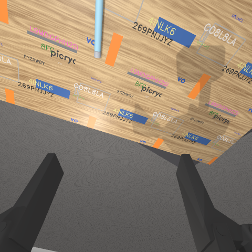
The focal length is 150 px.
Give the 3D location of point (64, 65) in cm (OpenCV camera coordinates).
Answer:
(-11.6, -11.5, 29.3)

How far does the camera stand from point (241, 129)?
369 mm

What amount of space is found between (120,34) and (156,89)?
121mm

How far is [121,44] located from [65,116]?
8.13 inches

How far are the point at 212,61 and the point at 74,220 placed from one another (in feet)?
9.403

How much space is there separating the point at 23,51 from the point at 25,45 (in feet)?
0.038

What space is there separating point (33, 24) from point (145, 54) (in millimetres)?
192

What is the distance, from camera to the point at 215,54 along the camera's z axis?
269mm

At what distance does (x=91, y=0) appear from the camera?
232mm

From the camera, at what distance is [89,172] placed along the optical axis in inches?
64.66

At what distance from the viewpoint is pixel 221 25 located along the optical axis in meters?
0.243

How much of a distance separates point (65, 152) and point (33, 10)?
1359 millimetres

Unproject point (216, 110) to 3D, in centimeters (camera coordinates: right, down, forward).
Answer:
(20.3, -3.5, 33.9)

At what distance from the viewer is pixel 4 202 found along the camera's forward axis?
2.137 meters

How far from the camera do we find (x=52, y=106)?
351mm

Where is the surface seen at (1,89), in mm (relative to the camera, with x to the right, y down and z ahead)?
(-263, -76, 331)

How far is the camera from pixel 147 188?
5.867 ft

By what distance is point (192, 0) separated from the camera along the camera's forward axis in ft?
0.742
